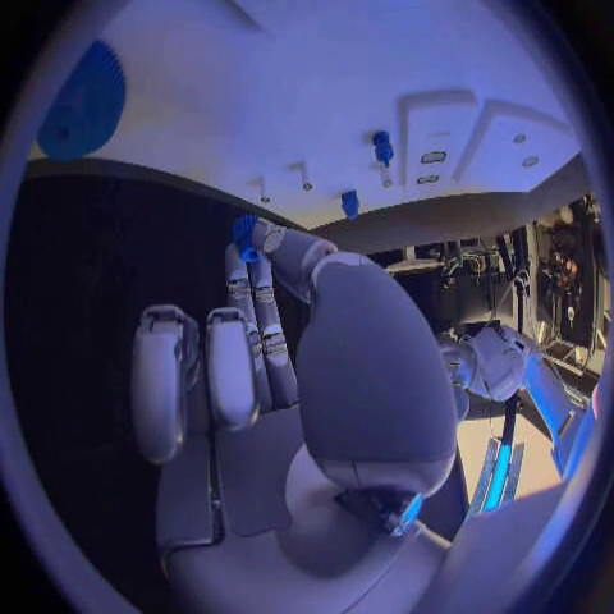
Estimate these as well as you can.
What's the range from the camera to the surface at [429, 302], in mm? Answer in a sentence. Measured from the camera, the surface at [429, 302] is 1911 millimeters away.
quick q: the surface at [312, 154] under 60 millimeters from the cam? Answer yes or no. no
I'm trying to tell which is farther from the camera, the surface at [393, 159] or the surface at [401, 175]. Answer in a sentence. Of the surface at [393, 159] and the surface at [401, 175], the camera is farther from the surface at [401, 175].
